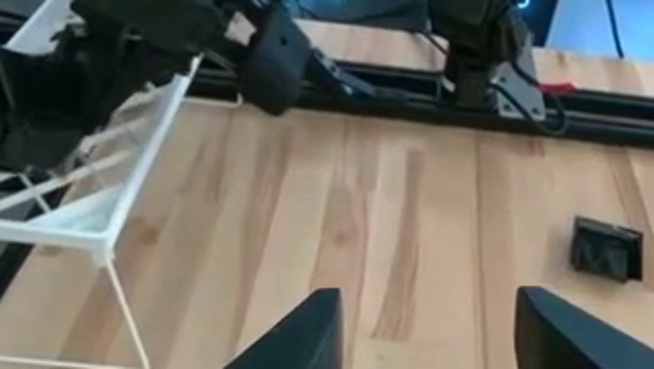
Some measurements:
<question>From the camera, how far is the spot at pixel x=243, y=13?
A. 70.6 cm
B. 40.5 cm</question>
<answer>B</answer>
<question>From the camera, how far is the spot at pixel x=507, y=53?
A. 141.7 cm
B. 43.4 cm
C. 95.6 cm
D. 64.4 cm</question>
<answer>D</answer>
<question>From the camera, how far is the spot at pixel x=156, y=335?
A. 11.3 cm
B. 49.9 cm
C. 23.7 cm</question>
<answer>B</answer>
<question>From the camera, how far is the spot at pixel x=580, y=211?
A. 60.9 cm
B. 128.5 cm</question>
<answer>A</answer>
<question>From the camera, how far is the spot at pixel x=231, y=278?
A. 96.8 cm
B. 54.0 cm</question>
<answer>B</answer>
